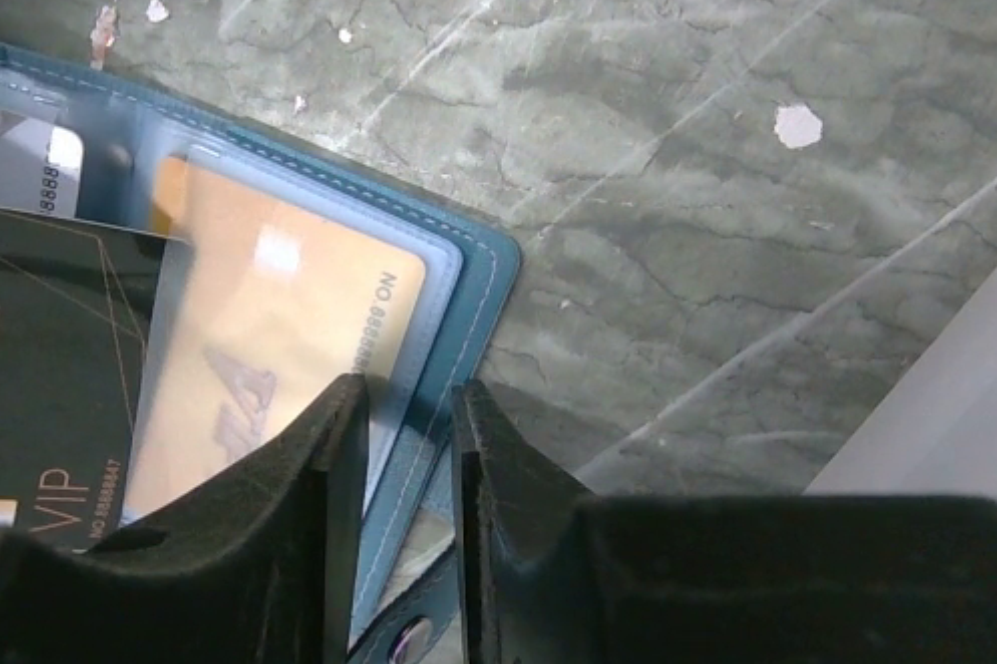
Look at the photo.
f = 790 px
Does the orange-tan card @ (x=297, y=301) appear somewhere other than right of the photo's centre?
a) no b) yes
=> b)
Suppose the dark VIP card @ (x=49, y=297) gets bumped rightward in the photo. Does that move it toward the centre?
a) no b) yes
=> b)
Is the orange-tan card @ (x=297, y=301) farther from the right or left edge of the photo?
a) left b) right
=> b)
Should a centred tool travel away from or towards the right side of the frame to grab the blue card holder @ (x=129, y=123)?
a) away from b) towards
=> a)
